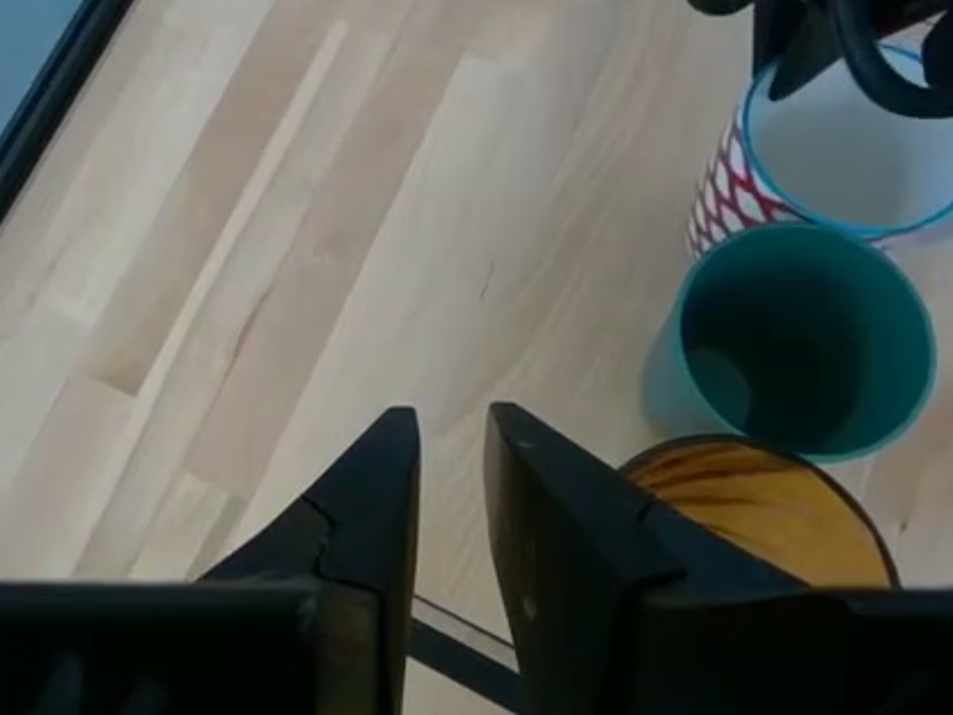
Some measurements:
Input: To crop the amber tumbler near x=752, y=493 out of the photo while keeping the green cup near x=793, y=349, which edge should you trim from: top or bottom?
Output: Bottom
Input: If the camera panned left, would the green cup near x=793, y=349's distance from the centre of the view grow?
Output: Yes
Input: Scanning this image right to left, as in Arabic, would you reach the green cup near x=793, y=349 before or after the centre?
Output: Before
